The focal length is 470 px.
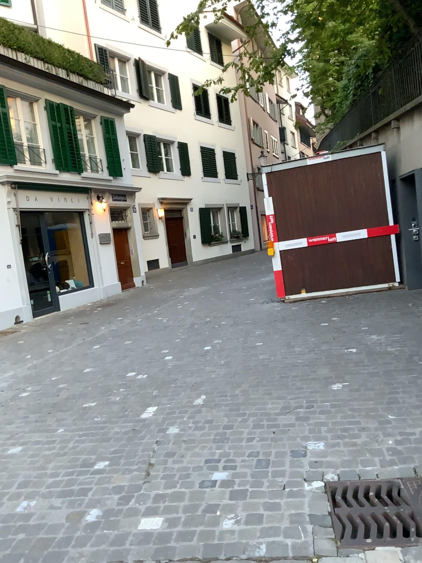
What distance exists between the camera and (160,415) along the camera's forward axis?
146 inches

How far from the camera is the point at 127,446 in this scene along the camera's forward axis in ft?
10.5

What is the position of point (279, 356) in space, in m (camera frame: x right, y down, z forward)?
(0.73, 0.85, 4.94)

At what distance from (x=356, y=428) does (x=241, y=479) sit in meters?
0.88

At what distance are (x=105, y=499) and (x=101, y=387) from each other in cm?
217

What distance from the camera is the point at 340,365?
431 centimetres

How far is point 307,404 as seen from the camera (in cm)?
351

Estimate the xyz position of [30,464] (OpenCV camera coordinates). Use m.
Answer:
(-1.20, 1.27, 3.14)

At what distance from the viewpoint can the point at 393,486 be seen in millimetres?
2400

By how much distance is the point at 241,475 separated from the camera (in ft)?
8.66

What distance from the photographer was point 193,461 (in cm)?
287

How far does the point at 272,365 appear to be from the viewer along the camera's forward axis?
15.3ft

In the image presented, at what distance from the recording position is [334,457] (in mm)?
2711

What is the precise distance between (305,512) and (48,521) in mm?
1335

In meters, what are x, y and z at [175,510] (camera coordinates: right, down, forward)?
(-0.17, 1.20, 2.39)
